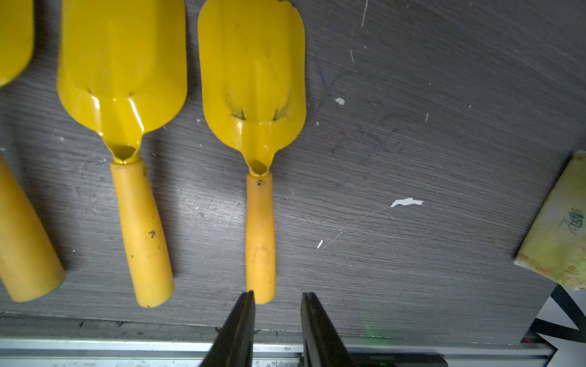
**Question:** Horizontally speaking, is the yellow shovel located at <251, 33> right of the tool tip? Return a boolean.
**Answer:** false

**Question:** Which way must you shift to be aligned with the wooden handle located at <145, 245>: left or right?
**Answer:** left

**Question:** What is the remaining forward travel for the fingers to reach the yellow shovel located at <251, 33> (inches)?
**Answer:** 2.7 in

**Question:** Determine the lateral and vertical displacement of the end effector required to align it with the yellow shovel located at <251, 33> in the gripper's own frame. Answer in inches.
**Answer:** left by 0.7 in, up by 4.2 in

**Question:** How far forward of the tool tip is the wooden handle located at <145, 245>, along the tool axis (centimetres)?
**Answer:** 3.6 cm

